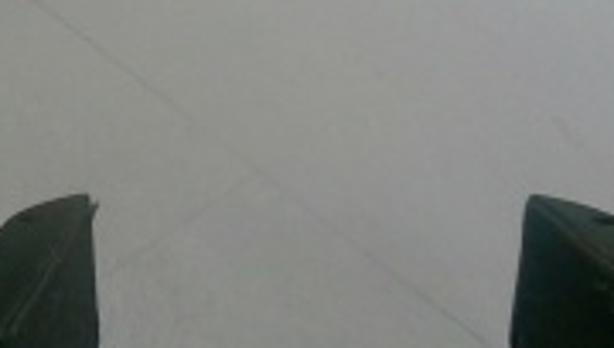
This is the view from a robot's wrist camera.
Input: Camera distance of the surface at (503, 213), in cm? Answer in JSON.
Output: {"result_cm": 20.5}
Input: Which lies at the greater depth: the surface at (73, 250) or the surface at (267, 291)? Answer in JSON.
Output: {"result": "surface at (267, 291)"}
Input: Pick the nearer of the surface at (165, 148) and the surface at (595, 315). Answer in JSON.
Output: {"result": "surface at (595, 315)"}
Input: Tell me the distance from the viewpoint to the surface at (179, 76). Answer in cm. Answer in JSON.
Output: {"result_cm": 22.6}
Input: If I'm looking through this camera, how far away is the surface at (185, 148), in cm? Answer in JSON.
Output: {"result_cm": 20.5}
